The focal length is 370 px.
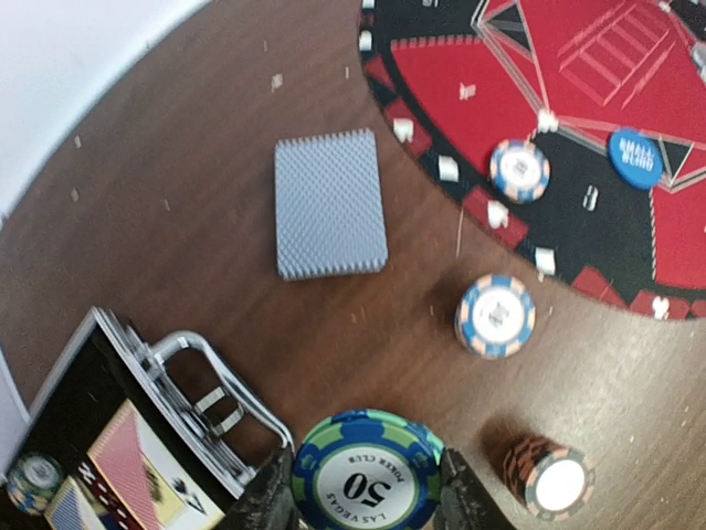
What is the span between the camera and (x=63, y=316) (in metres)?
0.244

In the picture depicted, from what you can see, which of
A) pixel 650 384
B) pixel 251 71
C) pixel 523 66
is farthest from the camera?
pixel 251 71

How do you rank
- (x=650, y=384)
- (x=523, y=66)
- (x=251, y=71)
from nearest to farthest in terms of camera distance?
(x=650, y=384)
(x=523, y=66)
(x=251, y=71)

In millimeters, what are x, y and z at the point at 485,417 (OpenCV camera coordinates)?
(76, 87, 192)

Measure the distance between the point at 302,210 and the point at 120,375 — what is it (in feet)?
0.488

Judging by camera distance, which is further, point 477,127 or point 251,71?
point 251,71

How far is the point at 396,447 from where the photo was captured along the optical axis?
0.280 ft

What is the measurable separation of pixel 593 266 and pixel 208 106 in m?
0.307

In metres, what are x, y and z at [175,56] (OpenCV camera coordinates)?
(-0.173, -0.202, 0.295)

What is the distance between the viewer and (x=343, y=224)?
21.3 centimetres

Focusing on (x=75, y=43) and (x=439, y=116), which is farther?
(x=75, y=43)

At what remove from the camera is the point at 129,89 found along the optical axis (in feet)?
0.963

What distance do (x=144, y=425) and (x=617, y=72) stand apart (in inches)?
17.35

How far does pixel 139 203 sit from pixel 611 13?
0.467 m

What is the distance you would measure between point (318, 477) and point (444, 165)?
0.198 meters

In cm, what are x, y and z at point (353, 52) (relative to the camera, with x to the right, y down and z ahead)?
(-0.1, -16.9, 26.4)

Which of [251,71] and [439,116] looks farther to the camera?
[251,71]

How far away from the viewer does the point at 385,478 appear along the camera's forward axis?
0.085 metres

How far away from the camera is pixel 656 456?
0.166 meters

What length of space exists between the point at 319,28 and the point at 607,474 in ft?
1.310

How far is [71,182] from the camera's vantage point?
0.908 feet

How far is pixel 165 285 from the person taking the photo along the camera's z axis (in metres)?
0.236

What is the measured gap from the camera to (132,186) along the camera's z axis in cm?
26.2
